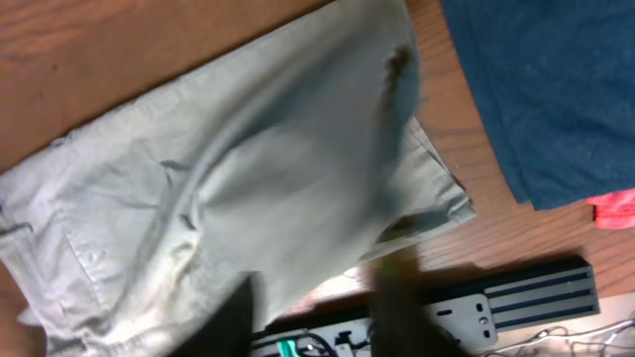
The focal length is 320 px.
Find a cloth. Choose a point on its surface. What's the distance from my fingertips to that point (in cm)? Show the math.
Where the fingertips would meet: pixel (313, 295), depth ≈ 9.5 cm
Cloth: pixel (250, 173), depth ≈ 34.0 cm
Forward = object depth - fingertip depth = 34.0 - 9.5 = 24.5 cm
Right of the fingertips ≈ -6.7 cm
Down from the fingertips ≈ -3.9 cm
Total distance = sqrt(forward^2 + right^2 + down^2) = sqrt(24.5^2 + (-6.7)^2 + (-3.9)^2) = 25.7 cm
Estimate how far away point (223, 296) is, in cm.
37.7
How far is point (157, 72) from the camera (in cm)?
32.7
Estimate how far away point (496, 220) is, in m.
0.329
